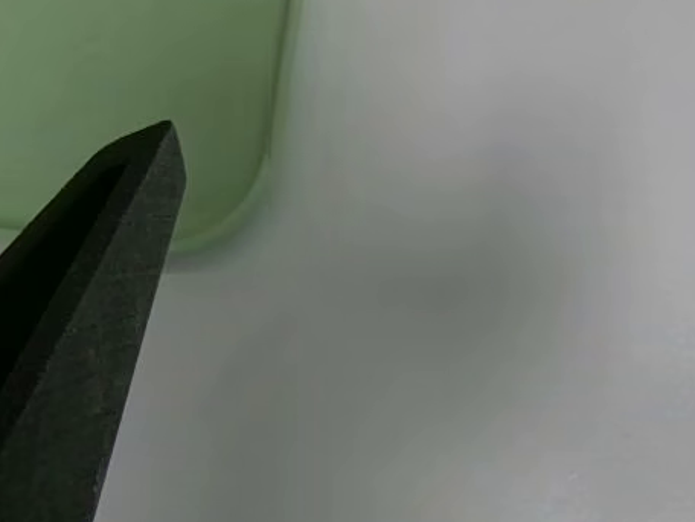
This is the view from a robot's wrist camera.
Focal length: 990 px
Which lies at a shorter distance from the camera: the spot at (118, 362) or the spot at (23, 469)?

the spot at (23, 469)

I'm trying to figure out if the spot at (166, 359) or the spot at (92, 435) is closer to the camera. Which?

the spot at (92, 435)

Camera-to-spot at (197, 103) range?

11.9 in

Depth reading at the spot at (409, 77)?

11.7 in

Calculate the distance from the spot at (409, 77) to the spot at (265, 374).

3.8 in

